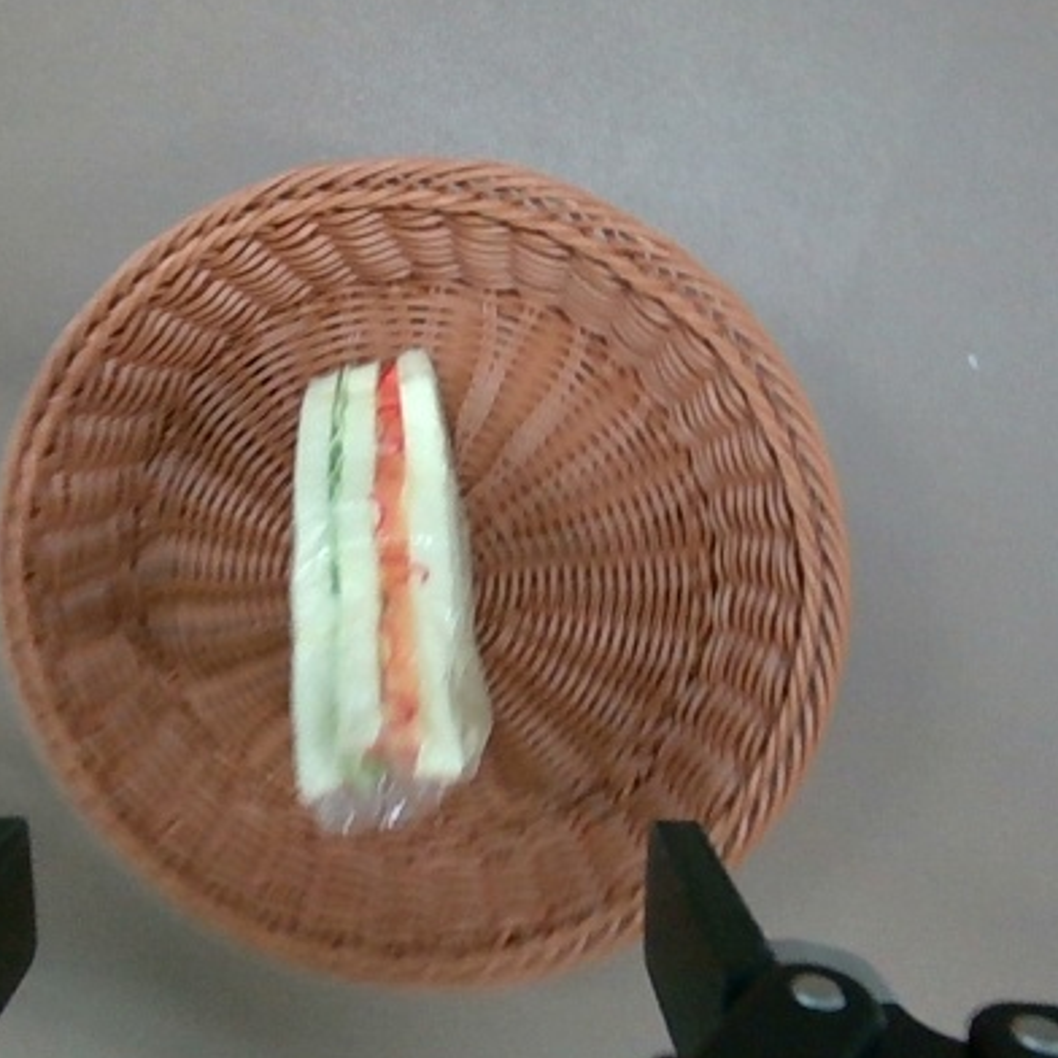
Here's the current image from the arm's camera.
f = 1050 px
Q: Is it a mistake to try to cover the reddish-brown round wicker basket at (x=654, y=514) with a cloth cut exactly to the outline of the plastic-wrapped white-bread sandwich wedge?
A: yes
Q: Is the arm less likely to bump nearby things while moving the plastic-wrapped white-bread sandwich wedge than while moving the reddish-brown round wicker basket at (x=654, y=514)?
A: yes
